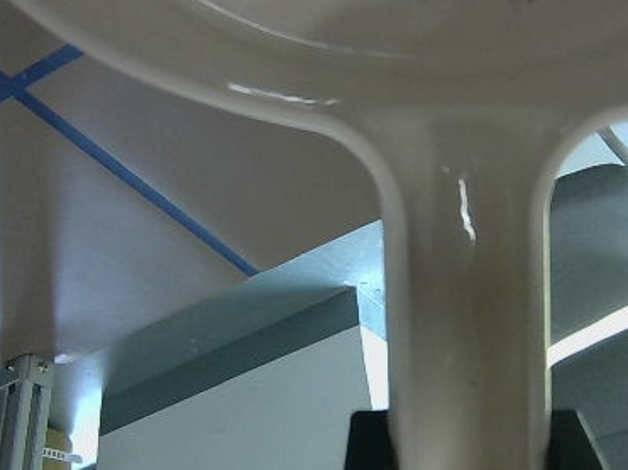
Out of point [141, 254] and point [44, 31], which is closer in?
=> Point [44, 31], I think.
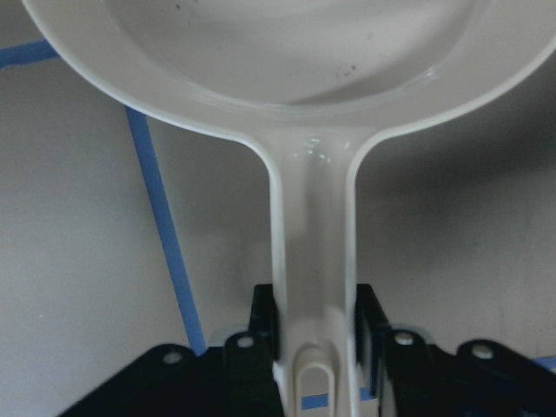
Out of point [534, 384] and point [300, 107], which is closer in?
=> Point [534, 384], I think.
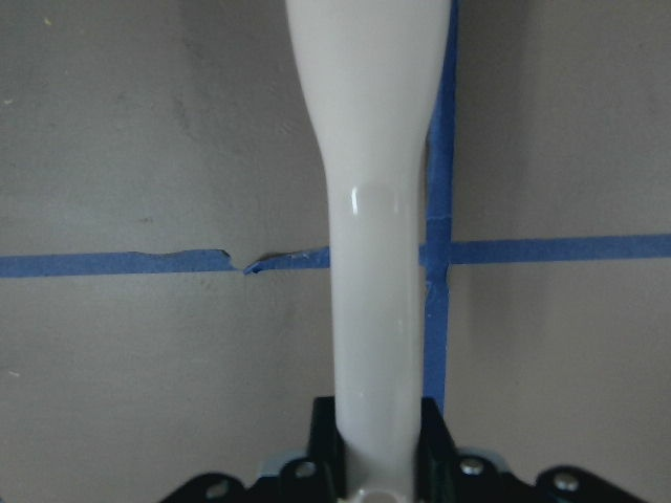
Out of point [363, 151] and point [161, 160], which is closer in?
=> Point [363, 151], I think.
